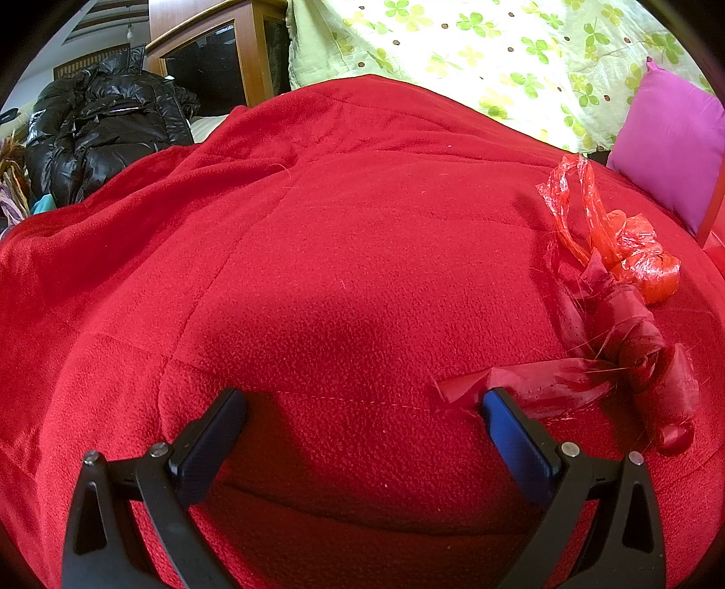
Q: the spot at pixel 486,465 or the spot at pixel 458,86 nearer to camera
A: the spot at pixel 486,465
Q: Looking at this photo, is the spot at pixel 432,101 or the spot at pixel 403,461 farther from where the picture was taken?
A: the spot at pixel 432,101
Q: Where along the depth axis is the spot at pixel 212,375, counting from the camera? (in centimeters)
A: around 11.5 centimetres
